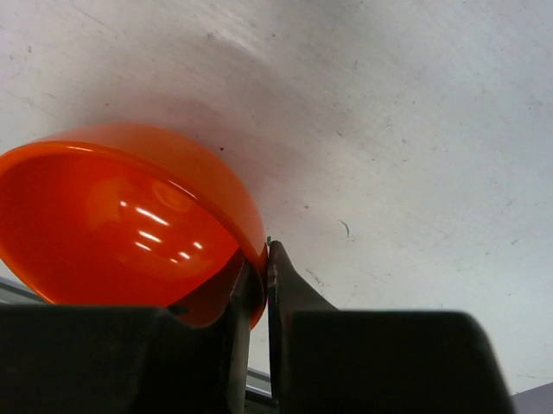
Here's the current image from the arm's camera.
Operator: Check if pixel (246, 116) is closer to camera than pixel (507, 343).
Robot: Yes
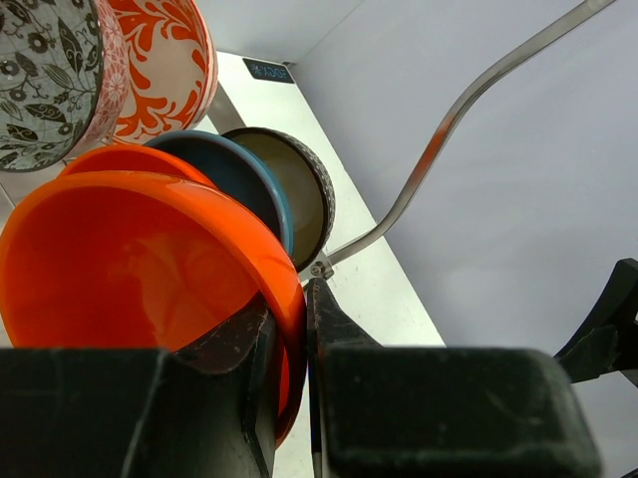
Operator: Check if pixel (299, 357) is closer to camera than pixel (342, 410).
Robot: No
